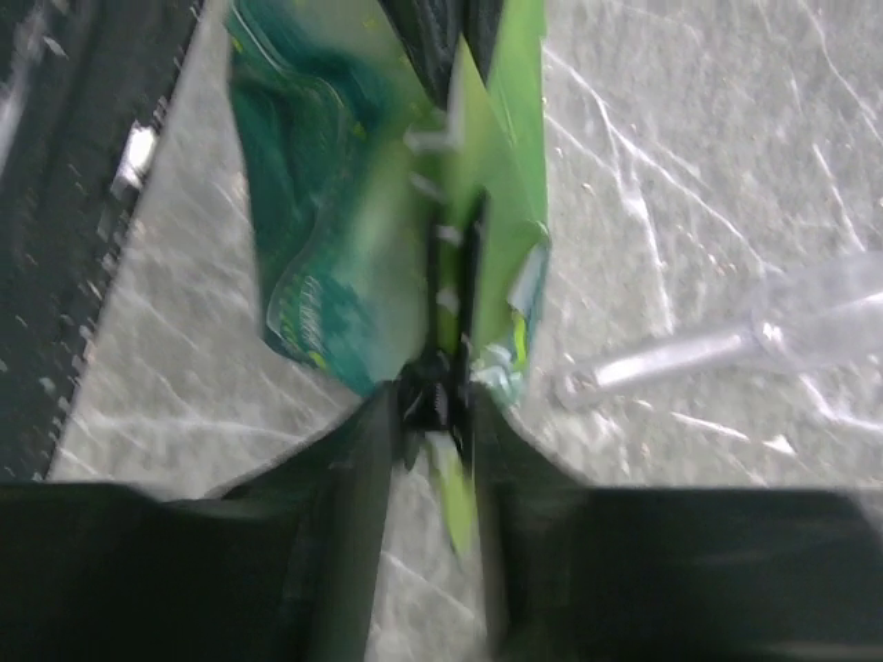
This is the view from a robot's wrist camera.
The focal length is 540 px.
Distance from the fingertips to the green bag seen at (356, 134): 8.2 cm.
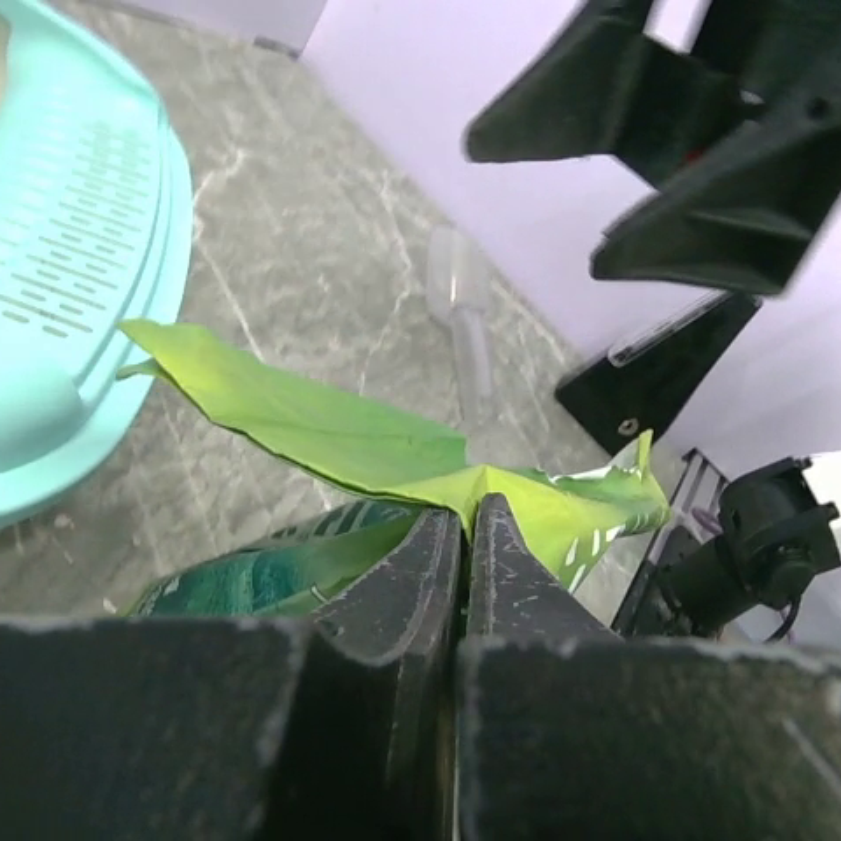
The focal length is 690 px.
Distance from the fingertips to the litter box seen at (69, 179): 26.3 cm.
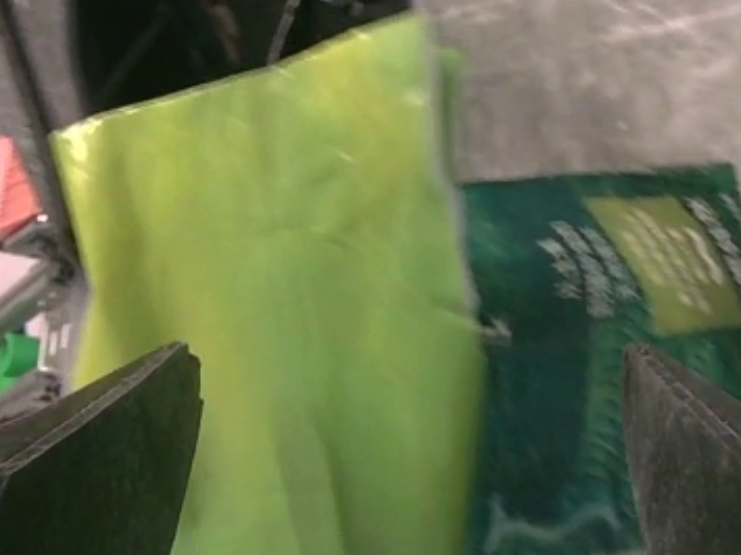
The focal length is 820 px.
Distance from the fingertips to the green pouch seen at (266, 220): 4.0 cm.
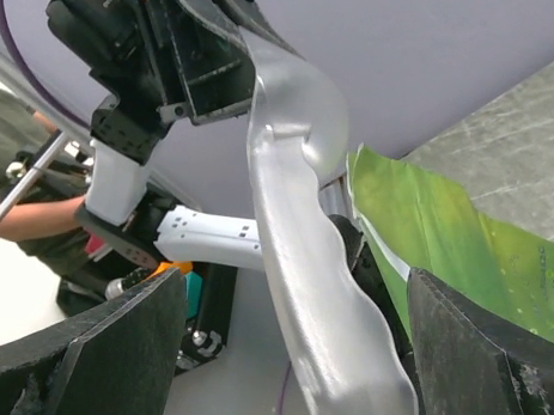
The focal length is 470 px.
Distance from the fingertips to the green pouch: 10.6 cm.
